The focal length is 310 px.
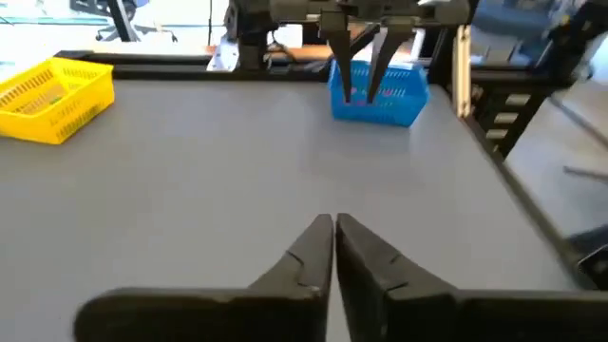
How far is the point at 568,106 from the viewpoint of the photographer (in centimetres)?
211.5

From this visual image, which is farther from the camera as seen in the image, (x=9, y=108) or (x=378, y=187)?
(x=9, y=108)

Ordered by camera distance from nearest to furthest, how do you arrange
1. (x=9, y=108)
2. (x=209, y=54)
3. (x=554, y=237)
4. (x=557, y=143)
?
(x=554, y=237) → (x=9, y=108) → (x=209, y=54) → (x=557, y=143)

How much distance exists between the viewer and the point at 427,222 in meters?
0.354

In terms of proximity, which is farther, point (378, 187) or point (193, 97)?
point (193, 97)

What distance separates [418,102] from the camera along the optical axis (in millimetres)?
452

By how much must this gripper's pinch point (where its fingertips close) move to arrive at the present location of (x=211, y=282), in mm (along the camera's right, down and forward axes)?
(-101, 84, 182)

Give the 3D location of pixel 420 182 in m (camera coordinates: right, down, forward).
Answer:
(0.148, 0.011, 0.401)

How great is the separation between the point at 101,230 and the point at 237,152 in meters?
0.183

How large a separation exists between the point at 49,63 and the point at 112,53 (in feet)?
0.445

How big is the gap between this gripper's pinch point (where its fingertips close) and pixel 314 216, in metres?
0.247

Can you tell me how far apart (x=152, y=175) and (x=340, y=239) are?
1.198ft

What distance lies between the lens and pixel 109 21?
8.688 ft

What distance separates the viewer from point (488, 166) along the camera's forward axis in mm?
430

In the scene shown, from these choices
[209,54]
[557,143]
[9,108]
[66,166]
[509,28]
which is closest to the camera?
[66,166]

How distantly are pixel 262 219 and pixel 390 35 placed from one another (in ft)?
0.758

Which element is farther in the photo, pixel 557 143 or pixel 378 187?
pixel 557 143

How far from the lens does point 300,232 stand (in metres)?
0.338

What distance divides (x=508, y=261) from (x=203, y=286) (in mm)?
312

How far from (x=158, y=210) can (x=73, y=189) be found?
114 millimetres

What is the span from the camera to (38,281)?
0.284m

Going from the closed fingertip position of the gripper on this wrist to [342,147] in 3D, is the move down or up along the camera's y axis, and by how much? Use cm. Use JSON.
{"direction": "up", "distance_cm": 5.7}

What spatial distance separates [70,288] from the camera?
28.1 cm

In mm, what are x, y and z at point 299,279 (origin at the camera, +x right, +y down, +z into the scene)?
(-1, 21, 61)

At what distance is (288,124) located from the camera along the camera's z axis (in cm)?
48.0

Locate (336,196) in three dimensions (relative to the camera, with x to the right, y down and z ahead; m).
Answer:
(0.037, 0.027, 0.378)

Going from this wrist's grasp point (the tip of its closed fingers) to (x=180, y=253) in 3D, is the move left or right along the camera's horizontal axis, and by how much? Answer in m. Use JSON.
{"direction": "left", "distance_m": 0.138}
